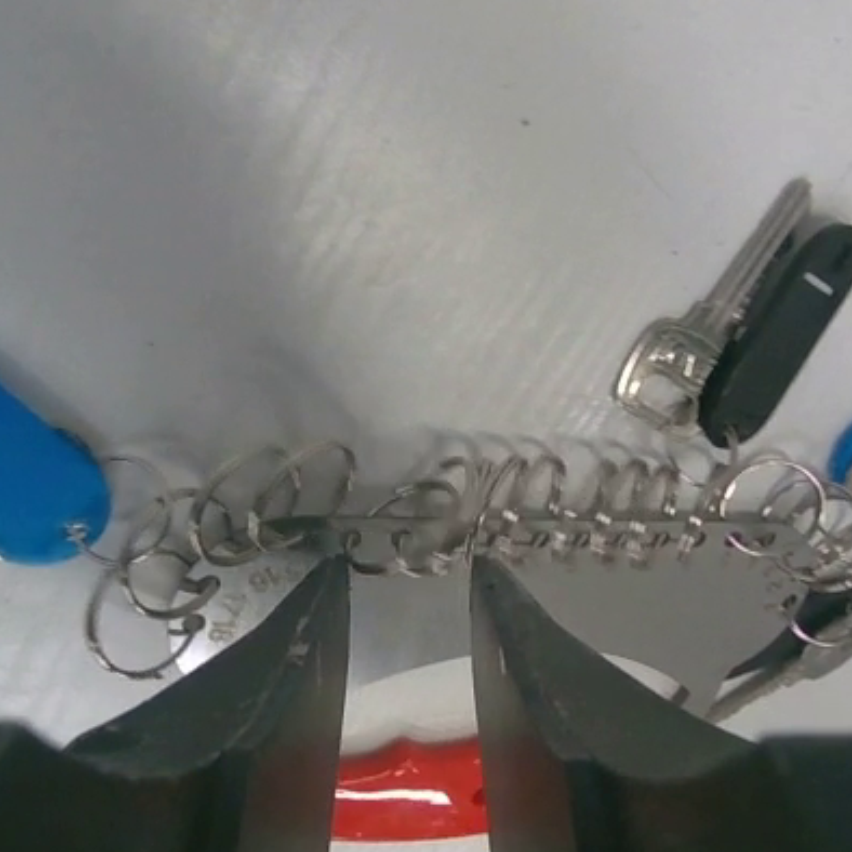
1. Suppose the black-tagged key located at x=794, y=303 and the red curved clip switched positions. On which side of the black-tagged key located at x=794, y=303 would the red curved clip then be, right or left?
Right.
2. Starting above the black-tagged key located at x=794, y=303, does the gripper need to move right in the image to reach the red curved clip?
No.
